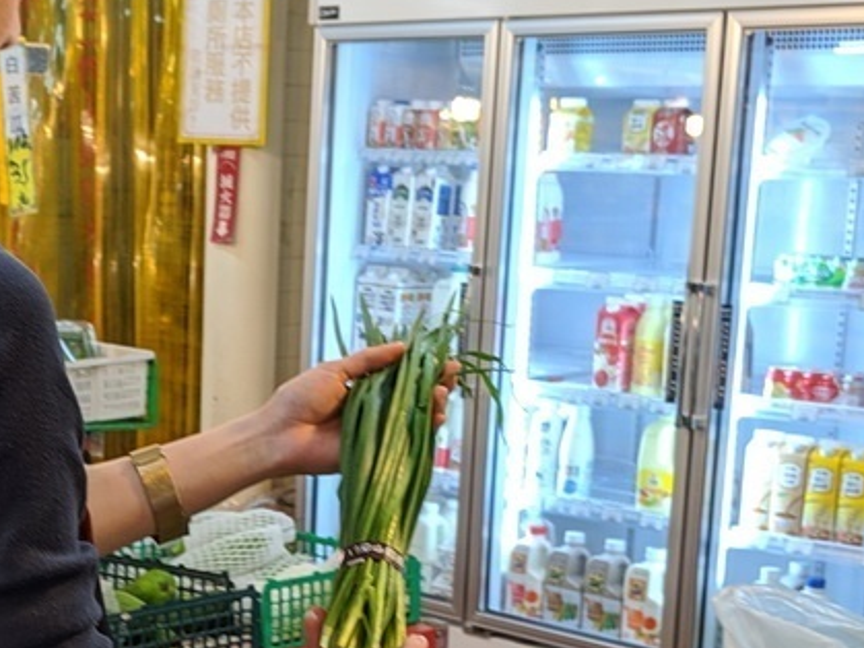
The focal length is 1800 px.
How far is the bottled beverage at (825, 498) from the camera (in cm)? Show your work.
Endpoints: (827, 445), (815, 540)
Actual span: about 26.7 cm
Apparent span = sqrt((827 - 815)^2 + (540 - 445)^2) = 96 px
Depth = focal length * actual span / apparent span = 1800 * 26.7 / 96 = 500.6 cm
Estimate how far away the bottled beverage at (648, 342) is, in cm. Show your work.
Endpoints: (656, 297), (644, 394)
Actual span: about 29.2 cm
Apparent span = sqrt((656 - 644)^2 + (394 - 297)^2) = 98 px
Depth = focal length * actual span / apparent span = 1800 * 29.2 / 98 = 536.3 cm
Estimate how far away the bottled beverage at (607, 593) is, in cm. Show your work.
Endpoints: (611, 538), (599, 635)
Actual span: about 29.8 cm
Apparent span = sqrt((611 - 599)^2 + (635 - 538)^2) = 98 px
Depth = focal length * actual span / apparent span = 1800 * 29.8 / 98 = 547.3 cm
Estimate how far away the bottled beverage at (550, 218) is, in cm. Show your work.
Endpoints: (548, 172), (548, 254)
Actual span: about 25.8 cm
Apparent span = 254 - 172 = 82 px
Depth = focal length * actual span / apparent span = 1800 * 25.8 / 82 = 566.3 cm
